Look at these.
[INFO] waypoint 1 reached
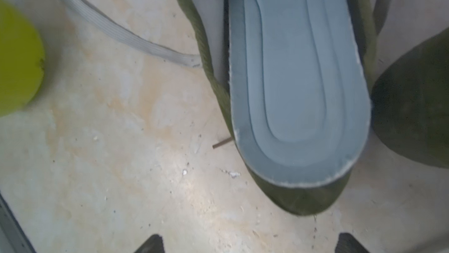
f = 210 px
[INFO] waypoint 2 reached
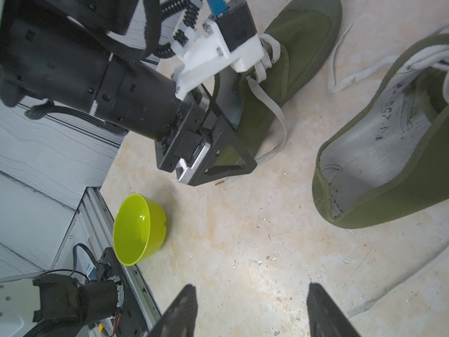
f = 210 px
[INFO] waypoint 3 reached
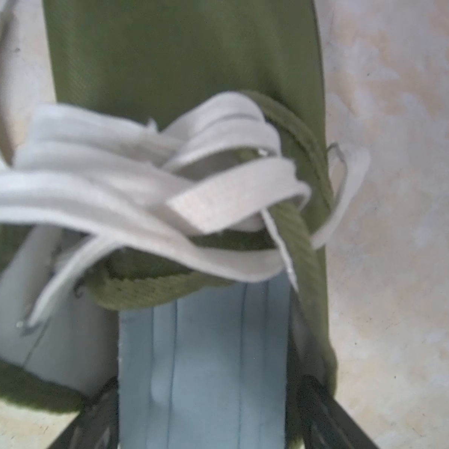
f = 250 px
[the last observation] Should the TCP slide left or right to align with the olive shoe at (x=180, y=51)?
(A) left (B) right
A
